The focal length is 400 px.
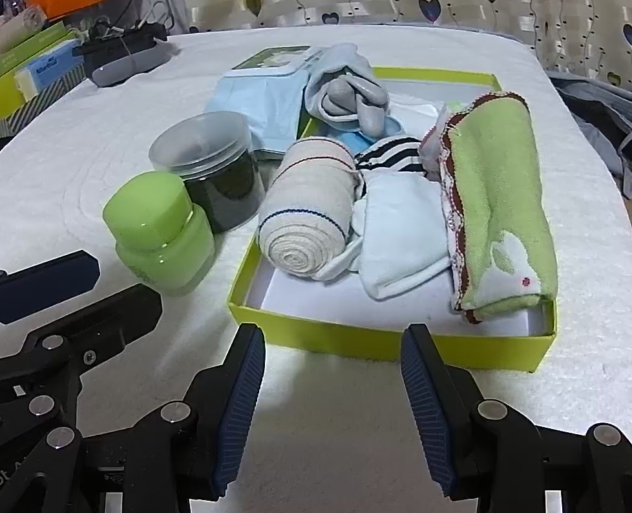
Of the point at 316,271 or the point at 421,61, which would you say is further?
the point at 421,61

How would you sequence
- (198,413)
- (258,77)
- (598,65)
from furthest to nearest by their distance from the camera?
(598,65)
(258,77)
(198,413)

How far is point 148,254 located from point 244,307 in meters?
0.07

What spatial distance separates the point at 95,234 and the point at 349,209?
0.697 ft

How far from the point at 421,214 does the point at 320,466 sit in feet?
0.42

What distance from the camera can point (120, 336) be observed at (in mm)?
121

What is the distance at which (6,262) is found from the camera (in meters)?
0.28

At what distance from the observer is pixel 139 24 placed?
0.54m

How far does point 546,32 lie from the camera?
0.61m

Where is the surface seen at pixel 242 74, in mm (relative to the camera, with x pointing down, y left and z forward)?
(-142, 59, 287)

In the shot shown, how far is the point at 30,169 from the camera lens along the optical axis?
1.285 ft

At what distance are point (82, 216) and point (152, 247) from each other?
0.517ft

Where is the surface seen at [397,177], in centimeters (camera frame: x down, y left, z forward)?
(-4.1, -4.3, 20.3)

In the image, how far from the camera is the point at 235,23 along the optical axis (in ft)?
2.33

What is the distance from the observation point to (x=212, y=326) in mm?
215

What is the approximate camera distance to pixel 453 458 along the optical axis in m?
0.07

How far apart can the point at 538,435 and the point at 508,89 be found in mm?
407

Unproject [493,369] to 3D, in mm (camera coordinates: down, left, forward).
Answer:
(56, -85, 174)

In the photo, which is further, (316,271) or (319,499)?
(316,271)

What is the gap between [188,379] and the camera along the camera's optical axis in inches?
7.63

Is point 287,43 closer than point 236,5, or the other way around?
point 287,43

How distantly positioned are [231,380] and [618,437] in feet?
0.30

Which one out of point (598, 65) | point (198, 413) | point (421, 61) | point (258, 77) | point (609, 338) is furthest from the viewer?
point (598, 65)
